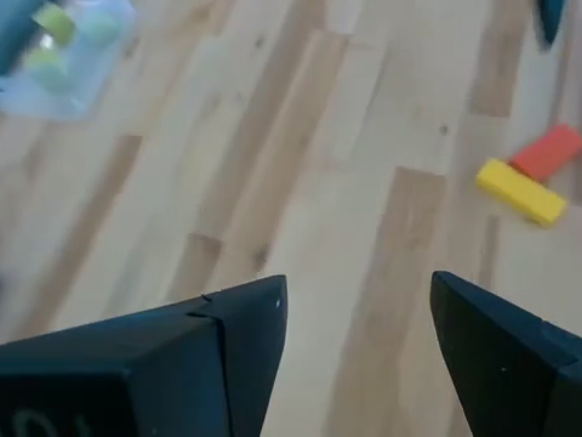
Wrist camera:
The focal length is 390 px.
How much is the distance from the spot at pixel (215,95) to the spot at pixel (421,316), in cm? 31.1 centimetres
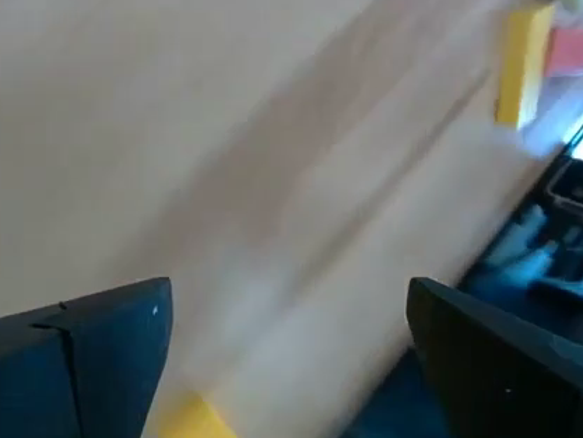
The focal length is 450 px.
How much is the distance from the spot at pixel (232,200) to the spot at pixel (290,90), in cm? 5.5 centimetres
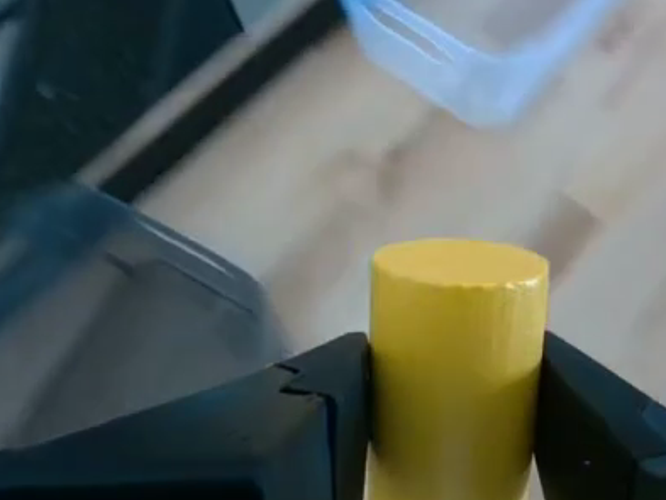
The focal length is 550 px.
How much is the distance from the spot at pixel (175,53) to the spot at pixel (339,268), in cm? 55.0 centimetres
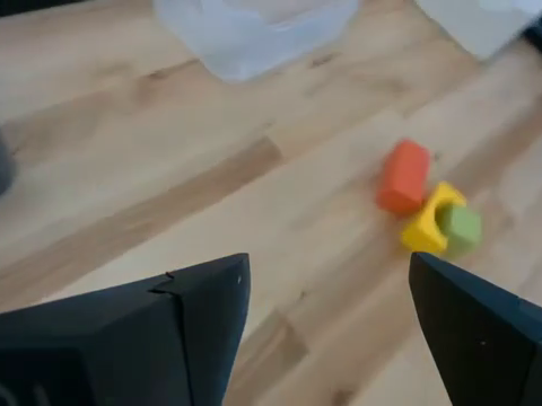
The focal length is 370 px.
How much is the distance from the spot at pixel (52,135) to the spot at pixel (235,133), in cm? 13.7 centimetres
